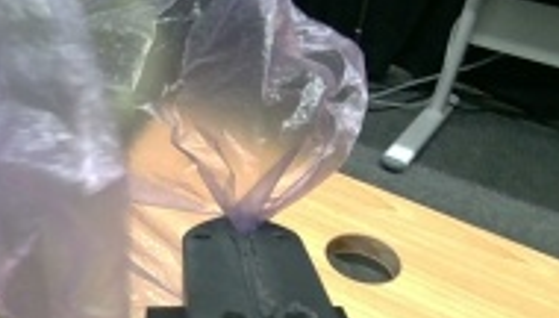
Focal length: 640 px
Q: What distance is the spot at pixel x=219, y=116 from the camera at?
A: Approx. 4.9 inches.
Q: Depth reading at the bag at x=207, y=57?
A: Approx. 5.2 inches.
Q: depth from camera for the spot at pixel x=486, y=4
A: Approx. 75.9 inches.
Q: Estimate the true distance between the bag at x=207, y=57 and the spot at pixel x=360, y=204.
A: Approx. 14.5 inches.
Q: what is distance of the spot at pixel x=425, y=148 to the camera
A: Approx. 75.8 inches.
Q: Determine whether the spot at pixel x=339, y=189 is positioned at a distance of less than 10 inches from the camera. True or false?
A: False.
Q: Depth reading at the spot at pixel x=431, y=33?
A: Approx. 85.2 inches.
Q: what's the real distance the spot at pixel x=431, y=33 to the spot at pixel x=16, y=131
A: Approx. 84.8 inches.
